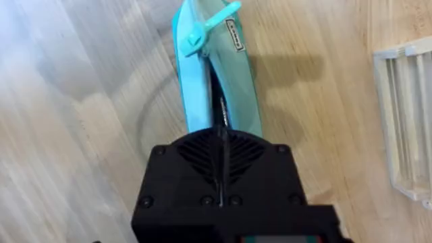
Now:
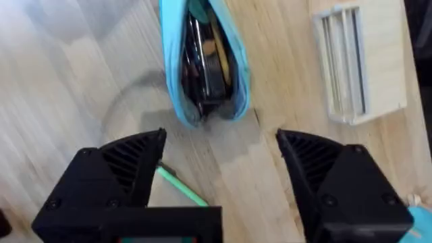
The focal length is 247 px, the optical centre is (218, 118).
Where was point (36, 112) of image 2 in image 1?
[51, 171]
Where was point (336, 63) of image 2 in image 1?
[405, 116]
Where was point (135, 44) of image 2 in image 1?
[149, 99]
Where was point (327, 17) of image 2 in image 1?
[394, 59]
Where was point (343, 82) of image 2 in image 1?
[415, 141]
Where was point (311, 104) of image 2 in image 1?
[367, 165]
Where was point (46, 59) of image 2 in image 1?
[59, 117]
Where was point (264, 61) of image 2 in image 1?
[304, 113]
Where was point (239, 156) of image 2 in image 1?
hidden
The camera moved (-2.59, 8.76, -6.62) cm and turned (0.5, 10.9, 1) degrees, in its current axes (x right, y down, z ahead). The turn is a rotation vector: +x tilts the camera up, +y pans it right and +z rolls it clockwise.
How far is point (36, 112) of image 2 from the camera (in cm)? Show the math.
In image 1: (51, 171)
Lens distortion: small
Corrected for the turn = (51, 171) rotated by (-0.5, -10.9, -1) degrees = (-28, 186)
Shift in y = 186 - 112 = 74 px
Pixels from centre = 186 - 118 = 68 px
Depth = (focal length · move down - pixels from centre · move ahead) / shift = (247 · 8.76 - 68 · (-6.62)) / 74 = (2163.72 - (-450.16)) / 74 = 2613.88 / 74 = 35.3 cm
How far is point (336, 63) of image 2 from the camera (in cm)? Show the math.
In image 1: (405, 116)
Lens distortion: small
Corrected for the turn = (405, 116) rotated by (-0.5, -10.9, -1) degrees = (340, 116)
Shift in y = 116 - 63 = 53 px
Pixels from centre = 116 - 118 = -2 px
Depth = (focal length · move down - pixels from centre · move ahead) / shift = (247 · 8.76 - (-2) · (-6.62)) / 53 = (2163.72 - 13.24) / 53 = 2150.48 / 53 = 40.6 cm
